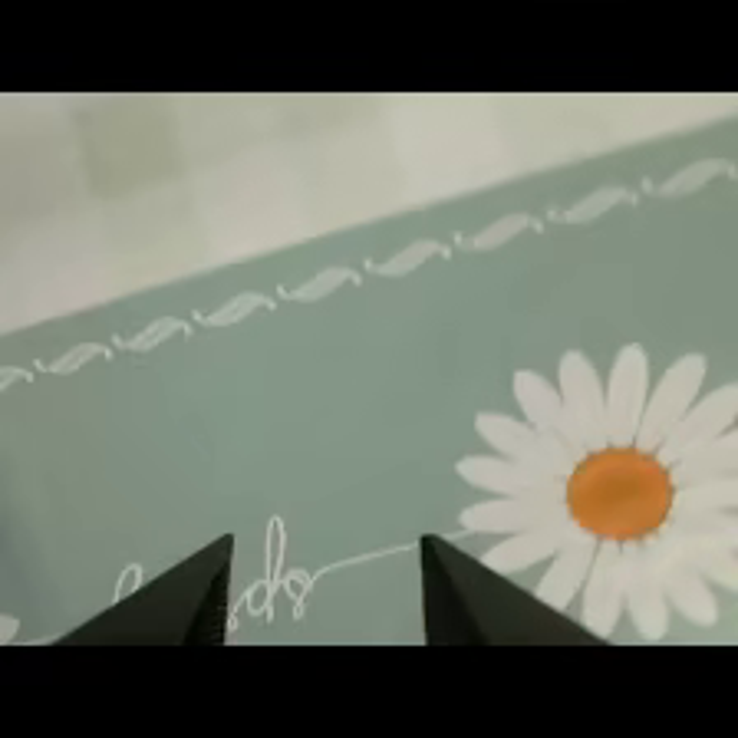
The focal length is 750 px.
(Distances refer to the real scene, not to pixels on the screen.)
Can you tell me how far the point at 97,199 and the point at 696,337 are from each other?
0.246m

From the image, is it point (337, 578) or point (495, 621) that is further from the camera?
point (337, 578)

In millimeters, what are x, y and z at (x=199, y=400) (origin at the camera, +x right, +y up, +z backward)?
(-51, 4, -316)

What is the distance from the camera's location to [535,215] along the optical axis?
0.292 metres

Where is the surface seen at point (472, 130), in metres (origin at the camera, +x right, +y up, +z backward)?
(0.059, 0.108, -0.293)

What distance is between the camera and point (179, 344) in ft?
1.035

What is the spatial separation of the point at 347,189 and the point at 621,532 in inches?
6.92

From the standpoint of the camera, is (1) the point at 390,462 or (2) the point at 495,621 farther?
(1) the point at 390,462

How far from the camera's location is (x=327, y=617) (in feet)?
1.058

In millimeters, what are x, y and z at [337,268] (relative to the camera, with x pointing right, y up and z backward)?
(7, 57, -302)

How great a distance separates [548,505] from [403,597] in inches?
2.79

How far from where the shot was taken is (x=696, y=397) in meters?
0.291

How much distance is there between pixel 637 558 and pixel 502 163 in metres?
0.166

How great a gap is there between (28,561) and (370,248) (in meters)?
0.203

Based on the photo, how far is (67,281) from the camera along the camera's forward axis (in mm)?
321

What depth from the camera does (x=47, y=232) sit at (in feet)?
1.051

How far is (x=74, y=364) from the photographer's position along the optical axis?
1.061 ft

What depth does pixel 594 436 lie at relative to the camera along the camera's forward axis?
29.8 cm

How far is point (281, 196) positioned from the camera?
0.999 feet

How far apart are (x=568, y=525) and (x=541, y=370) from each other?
64mm
